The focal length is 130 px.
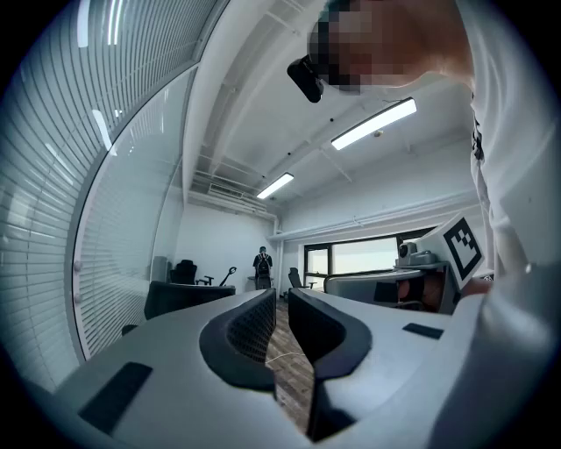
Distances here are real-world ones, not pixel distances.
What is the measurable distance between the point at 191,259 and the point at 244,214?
78.97 inches

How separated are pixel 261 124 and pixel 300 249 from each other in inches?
131.61

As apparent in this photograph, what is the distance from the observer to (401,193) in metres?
1.950

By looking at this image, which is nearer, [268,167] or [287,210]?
[268,167]

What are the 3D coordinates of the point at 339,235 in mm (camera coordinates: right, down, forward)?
(1423, 289, 3075)

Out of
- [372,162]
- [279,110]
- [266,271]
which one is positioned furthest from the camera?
[266,271]

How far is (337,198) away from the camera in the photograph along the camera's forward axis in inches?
121.35

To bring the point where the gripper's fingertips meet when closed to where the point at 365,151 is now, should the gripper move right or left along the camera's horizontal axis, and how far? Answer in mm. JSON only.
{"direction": "right", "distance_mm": 1622}

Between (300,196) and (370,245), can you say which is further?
(300,196)

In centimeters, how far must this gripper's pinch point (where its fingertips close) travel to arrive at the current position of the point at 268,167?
314.1

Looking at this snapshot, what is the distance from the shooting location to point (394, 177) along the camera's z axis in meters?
2.062

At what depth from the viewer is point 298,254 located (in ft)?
12.966

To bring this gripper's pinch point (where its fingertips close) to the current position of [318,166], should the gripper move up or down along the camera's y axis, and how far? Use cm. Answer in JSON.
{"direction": "up", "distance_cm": 131.3}

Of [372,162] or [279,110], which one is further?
[372,162]

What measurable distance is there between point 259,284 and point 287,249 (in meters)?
1.594

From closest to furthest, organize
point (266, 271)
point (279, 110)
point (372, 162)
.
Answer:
point (279, 110) < point (372, 162) < point (266, 271)

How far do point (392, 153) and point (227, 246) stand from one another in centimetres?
458.7

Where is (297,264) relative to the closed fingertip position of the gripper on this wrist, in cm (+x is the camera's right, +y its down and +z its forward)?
(47.9, 118.3, 377.8)

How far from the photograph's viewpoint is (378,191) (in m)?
2.311

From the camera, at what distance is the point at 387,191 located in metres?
2.167

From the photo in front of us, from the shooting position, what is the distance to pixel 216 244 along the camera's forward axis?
3.437 metres

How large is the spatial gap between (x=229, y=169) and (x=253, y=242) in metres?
2.269

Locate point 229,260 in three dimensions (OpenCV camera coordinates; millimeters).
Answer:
(-1493, 1066, 3560)

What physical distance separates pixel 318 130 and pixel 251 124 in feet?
3.794

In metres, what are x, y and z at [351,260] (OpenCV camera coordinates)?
(1.670, 0.875, 2.906)

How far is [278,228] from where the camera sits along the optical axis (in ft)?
14.870

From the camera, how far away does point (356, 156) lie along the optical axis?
7.595 feet
